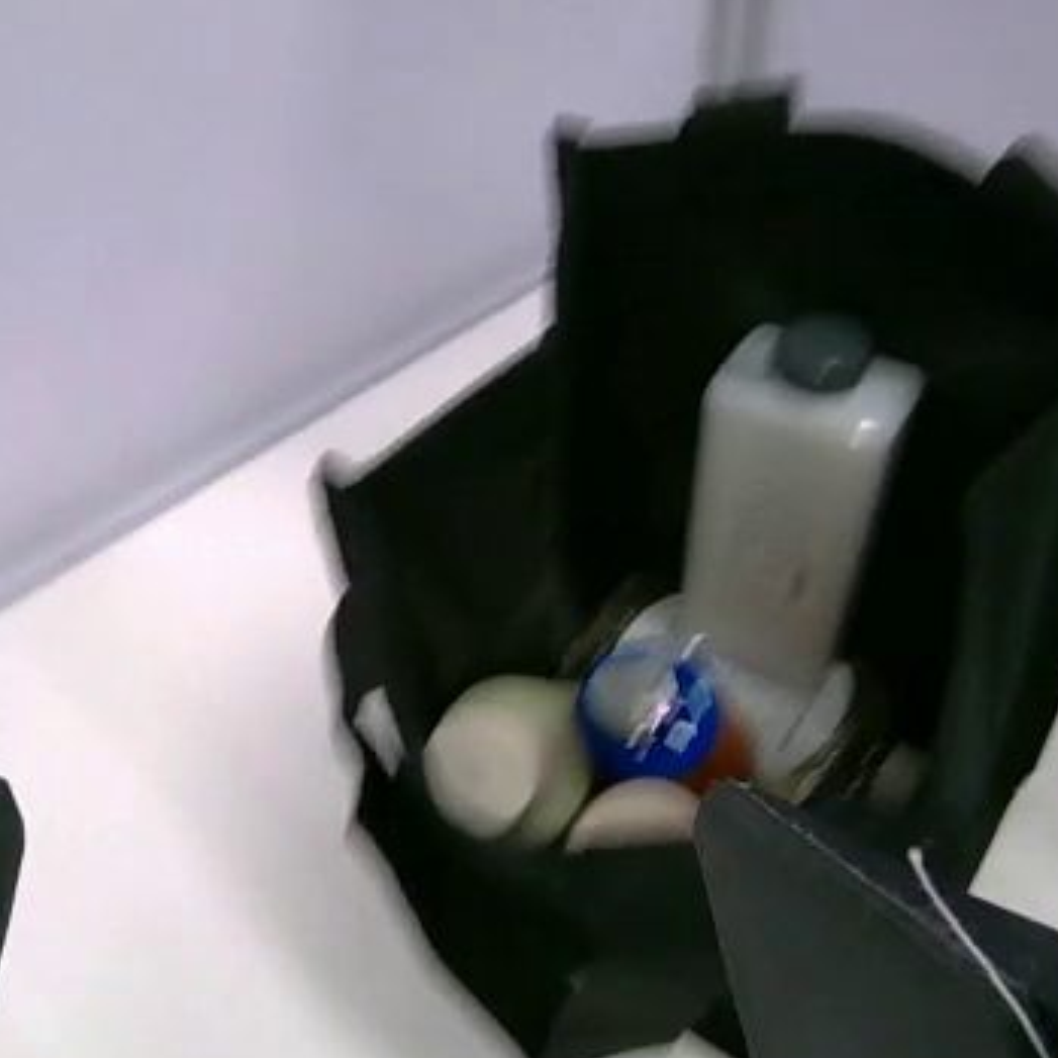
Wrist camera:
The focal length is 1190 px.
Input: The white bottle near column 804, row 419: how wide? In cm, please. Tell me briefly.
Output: Somewhere near 7.3 centimetres.
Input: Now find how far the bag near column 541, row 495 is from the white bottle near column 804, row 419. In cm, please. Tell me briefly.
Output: Looks like 10.8 centimetres.
